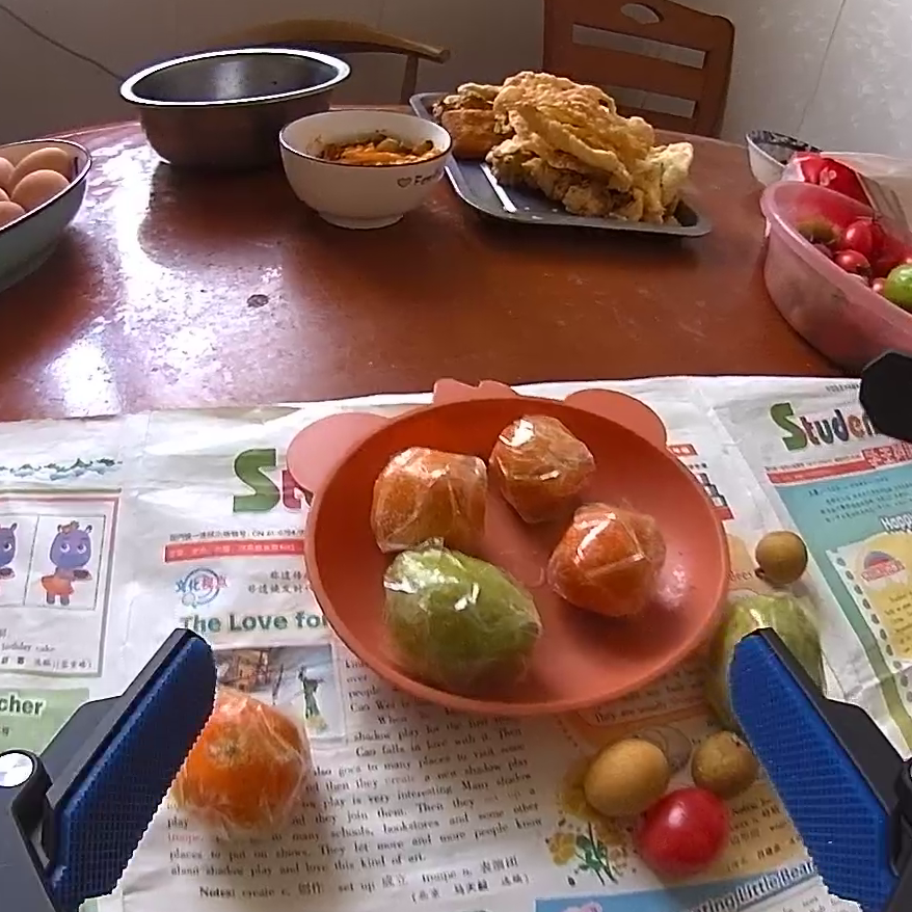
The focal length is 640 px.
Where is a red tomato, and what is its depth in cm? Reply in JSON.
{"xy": [686, 830], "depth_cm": 16.5}
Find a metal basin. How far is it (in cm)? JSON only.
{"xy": [212, 113], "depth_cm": 37.4}
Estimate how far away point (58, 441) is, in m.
0.241
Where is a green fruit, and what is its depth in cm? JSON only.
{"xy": [460, 624], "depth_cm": 18.2}
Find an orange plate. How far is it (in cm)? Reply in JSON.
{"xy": [587, 662], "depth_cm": 21.7}
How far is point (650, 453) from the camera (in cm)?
26.5
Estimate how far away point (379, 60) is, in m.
1.023
